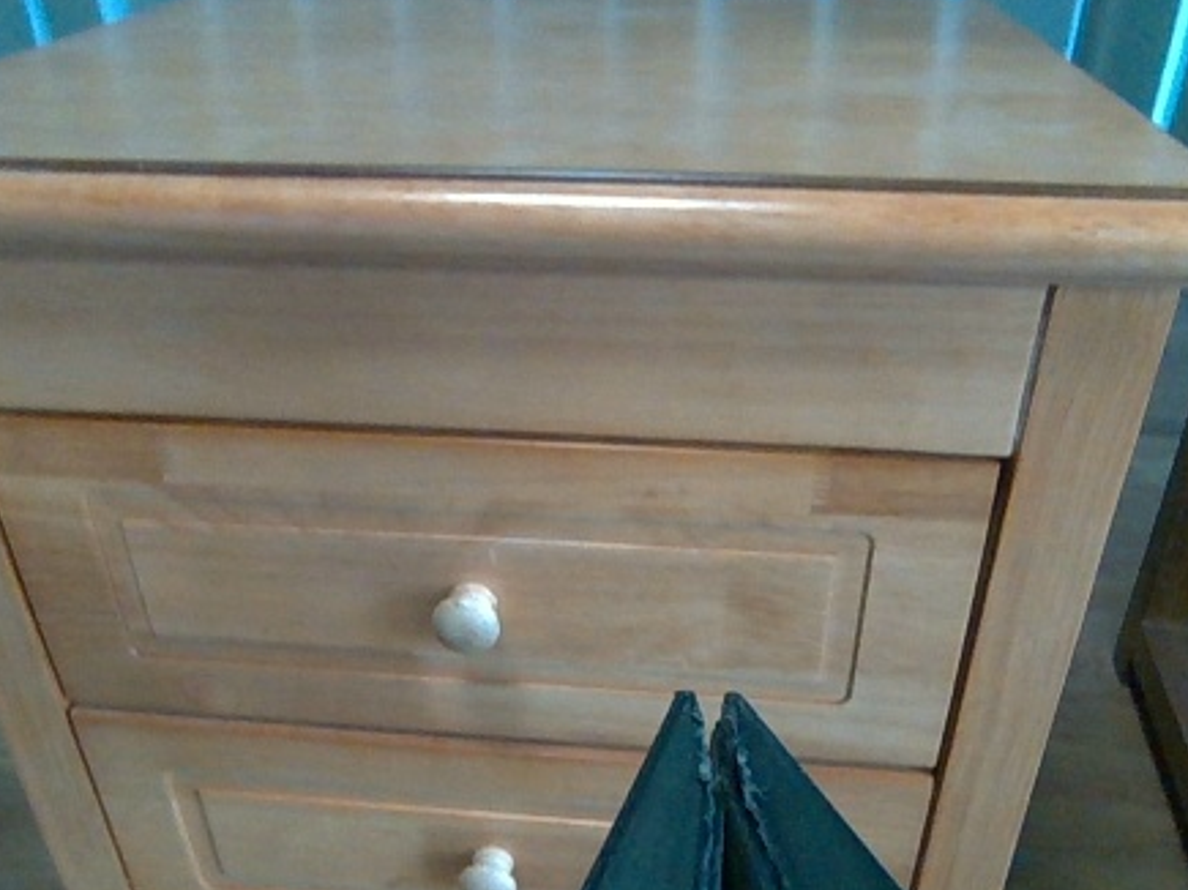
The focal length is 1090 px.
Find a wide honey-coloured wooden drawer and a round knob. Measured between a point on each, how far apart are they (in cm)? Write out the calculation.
Wide honey-coloured wooden drawer: pixel (214, 569), depth ≈ 42.1 cm
Round knob: pixel (468, 623), depth ≈ 39.6 cm
Offset across the image ≈ 10.3 cm
Depth offset = 42.1 − 39.6 = 2.5 cm
Distance = √(offset across the image² + depth offset²) = √(10.3² + 2.5²) = 10.6 cm
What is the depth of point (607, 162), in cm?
32.8
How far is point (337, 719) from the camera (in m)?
0.459
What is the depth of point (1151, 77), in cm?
148.2
